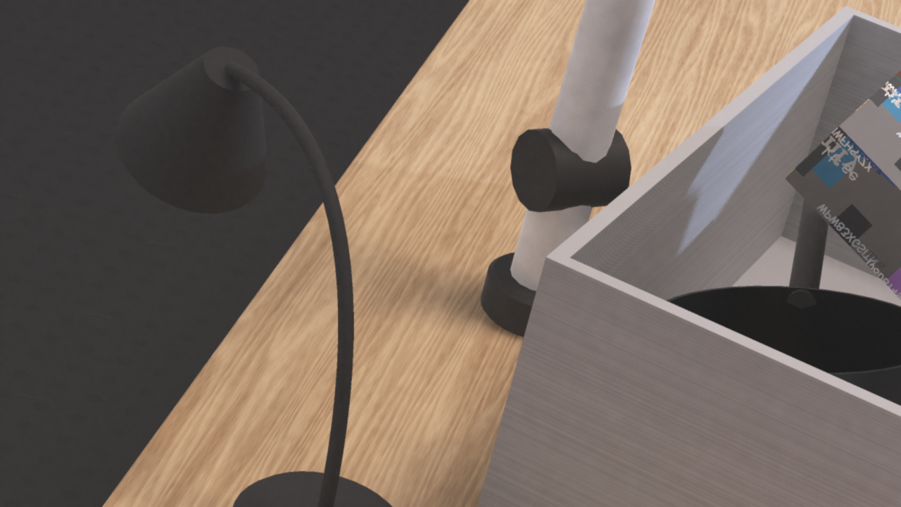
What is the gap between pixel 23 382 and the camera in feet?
10.165

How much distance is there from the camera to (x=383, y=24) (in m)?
4.312

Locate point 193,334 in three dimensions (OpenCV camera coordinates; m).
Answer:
(-0.353, 0.112, 3.284)

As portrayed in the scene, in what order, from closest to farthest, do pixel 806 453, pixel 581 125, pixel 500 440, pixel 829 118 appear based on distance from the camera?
pixel 806 453, pixel 500 440, pixel 581 125, pixel 829 118

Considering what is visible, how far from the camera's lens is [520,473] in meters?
1.587

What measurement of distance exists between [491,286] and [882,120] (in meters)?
0.353

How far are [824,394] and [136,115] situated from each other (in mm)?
526

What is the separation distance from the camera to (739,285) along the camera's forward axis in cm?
200.5

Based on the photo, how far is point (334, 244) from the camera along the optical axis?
151.4cm

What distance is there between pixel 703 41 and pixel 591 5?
72.1 centimetres

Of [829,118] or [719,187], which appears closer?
[719,187]

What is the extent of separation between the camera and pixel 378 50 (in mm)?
4213

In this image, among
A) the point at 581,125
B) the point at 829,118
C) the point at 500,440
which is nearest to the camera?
the point at 500,440

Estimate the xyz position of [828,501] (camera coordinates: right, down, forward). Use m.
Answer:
(0.236, 0.155, 1.486)

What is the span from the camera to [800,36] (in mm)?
2518

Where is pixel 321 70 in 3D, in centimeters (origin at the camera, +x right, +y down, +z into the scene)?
(-22.2, -31.5, 409.4)

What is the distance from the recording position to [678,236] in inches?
69.37

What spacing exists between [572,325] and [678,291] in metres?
0.324

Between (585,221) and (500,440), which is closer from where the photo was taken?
(500,440)

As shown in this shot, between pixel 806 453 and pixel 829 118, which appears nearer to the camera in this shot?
pixel 806 453

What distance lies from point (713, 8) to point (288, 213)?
4.069ft

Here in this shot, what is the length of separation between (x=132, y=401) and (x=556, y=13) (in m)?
0.966

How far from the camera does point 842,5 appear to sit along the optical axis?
8.596 ft
